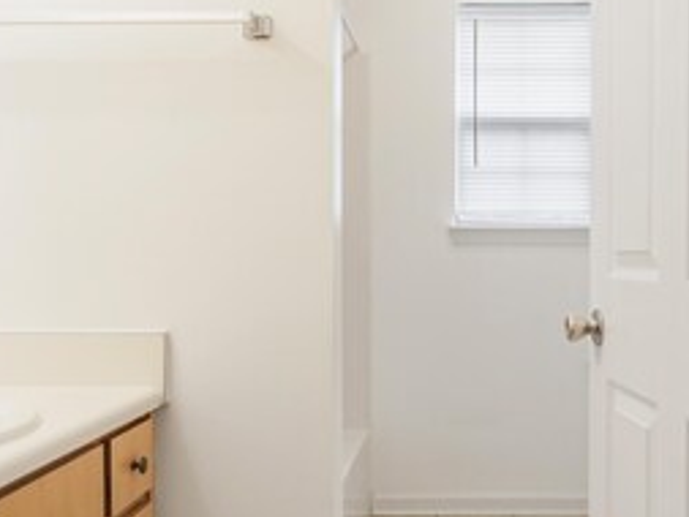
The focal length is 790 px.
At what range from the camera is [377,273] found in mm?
3287

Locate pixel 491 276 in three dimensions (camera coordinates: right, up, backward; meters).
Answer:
(0.62, -0.07, -3.23)

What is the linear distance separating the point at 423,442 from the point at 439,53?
1.61 m

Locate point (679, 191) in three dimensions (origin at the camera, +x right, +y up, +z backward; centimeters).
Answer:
(44, 9, -99)

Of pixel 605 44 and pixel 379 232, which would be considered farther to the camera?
pixel 379 232

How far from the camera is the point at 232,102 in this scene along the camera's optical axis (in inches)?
67.0

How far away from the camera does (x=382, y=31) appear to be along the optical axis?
3.25 metres

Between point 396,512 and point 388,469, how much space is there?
0.59 ft

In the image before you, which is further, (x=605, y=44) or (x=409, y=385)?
(x=409, y=385)

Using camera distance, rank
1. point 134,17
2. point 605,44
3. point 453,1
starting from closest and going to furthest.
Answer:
point 605,44 → point 134,17 → point 453,1

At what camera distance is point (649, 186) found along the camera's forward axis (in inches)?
43.5

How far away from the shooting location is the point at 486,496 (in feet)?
10.6

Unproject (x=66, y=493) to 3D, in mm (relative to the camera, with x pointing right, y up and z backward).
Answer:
(-423, -367, -1315)

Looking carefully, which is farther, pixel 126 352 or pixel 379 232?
pixel 379 232

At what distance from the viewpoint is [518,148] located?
3263 millimetres

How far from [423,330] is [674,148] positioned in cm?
231

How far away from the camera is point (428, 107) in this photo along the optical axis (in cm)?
325

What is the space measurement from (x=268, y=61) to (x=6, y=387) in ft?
2.84

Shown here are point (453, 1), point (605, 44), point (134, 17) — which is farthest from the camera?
point (453, 1)

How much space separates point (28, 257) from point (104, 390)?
0.34 metres

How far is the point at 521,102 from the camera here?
326 centimetres

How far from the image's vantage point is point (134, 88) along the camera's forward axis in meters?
1.74

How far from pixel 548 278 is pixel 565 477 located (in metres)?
0.82
